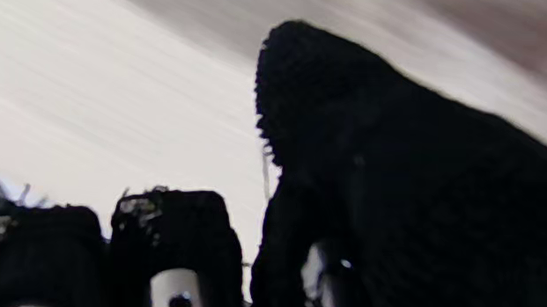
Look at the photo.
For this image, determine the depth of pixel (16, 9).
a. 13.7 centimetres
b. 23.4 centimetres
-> a. 13.7 centimetres
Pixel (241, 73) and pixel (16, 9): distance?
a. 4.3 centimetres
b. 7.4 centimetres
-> b. 7.4 centimetres
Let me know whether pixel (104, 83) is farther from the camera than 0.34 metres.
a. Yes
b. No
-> b. No
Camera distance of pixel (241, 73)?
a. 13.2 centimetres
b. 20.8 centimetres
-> a. 13.2 centimetres
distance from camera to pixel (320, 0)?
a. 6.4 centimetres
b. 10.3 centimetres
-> b. 10.3 centimetres
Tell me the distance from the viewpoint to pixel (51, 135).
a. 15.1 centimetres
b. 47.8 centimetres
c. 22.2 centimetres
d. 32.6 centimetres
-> c. 22.2 centimetres
